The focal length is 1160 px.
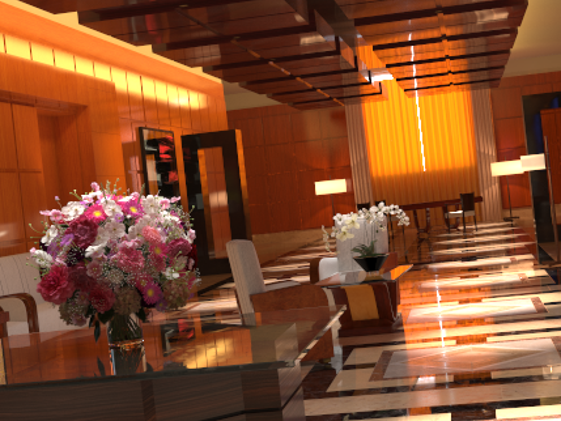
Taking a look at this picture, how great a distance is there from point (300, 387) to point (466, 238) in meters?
18.9

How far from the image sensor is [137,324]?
15.0 feet

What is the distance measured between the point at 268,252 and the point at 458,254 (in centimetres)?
788

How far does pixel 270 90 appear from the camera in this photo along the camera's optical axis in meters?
22.3

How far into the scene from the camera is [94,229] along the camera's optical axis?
438 centimetres

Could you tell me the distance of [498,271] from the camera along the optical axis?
1481cm

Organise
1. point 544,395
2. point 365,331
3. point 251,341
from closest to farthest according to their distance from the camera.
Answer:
point 251,341 < point 544,395 < point 365,331

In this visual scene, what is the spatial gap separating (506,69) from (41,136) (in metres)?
18.3

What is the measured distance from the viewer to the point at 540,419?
5863 millimetres

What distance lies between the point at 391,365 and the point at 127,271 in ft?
13.5

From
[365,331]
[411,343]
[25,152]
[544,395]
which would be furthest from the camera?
[25,152]

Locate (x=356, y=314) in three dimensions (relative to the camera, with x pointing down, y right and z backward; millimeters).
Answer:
(896, 654, -9986)

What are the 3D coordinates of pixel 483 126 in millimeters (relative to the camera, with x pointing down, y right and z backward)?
(-2241, 5386, -30732)

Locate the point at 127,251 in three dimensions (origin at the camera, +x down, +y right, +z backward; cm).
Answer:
(15, -57, -436)

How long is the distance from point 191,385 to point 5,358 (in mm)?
867

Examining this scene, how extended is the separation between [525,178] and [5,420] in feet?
91.3

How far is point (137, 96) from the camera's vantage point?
18.5 m

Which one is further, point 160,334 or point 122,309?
point 160,334

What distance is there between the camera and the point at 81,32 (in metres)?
16.1

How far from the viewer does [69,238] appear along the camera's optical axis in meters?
4.33

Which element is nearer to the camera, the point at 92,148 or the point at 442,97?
the point at 92,148

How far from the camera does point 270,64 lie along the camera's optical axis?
17.8 m

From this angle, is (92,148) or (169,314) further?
(92,148)
